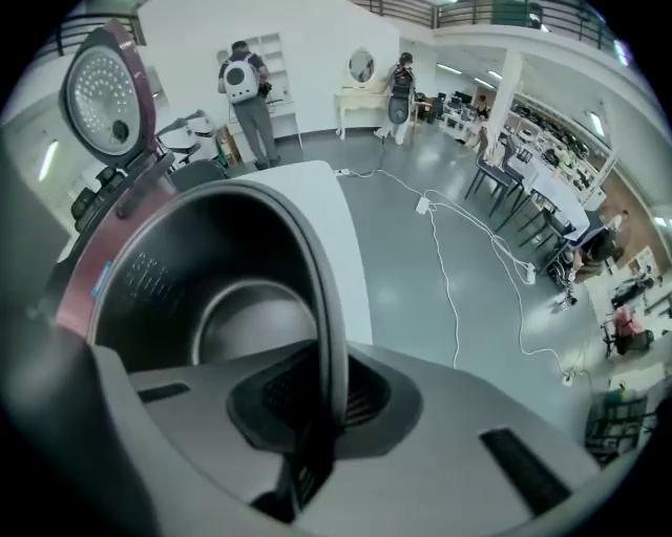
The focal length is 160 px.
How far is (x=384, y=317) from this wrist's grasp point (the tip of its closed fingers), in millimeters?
869

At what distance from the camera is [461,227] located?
47.32 inches

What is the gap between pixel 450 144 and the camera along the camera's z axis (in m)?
2.42

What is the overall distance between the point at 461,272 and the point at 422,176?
1294mm

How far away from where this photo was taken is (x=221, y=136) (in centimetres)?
171.0

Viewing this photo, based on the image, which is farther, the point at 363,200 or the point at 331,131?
the point at 331,131

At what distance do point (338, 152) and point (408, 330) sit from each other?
236.3 cm

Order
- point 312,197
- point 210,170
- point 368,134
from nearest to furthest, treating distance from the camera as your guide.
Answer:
point 312,197, point 210,170, point 368,134

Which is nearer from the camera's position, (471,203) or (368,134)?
(471,203)

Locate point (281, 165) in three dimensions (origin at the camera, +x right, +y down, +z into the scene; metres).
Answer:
(-0.735, -1.371, 1.935)

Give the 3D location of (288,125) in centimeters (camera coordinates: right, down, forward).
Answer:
(-82.1, -244.7, 220.6)

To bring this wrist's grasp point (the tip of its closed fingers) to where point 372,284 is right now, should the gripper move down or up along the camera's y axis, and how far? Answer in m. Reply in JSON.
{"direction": "down", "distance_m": 0.083}

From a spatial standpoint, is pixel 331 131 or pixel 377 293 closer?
pixel 377 293

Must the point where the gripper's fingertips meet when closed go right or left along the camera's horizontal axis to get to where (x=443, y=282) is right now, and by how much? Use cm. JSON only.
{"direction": "right", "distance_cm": 75.3}

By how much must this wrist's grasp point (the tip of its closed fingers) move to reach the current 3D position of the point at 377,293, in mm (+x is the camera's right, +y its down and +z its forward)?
(273, 132, 850)

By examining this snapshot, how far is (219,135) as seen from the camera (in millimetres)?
1693

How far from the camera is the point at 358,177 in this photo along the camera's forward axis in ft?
5.33

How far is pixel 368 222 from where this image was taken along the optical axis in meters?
1.26

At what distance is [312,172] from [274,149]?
2127mm

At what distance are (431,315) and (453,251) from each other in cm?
58.2

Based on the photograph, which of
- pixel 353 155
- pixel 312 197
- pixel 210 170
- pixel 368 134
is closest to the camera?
pixel 312 197

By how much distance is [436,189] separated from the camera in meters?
1.49

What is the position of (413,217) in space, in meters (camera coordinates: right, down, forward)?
(0.685, -0.402, 1.270)

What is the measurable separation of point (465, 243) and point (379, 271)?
2.750 ft

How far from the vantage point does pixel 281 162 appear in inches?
78.55

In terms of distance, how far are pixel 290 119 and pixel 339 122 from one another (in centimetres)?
90.9

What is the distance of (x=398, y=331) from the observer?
82.8cm
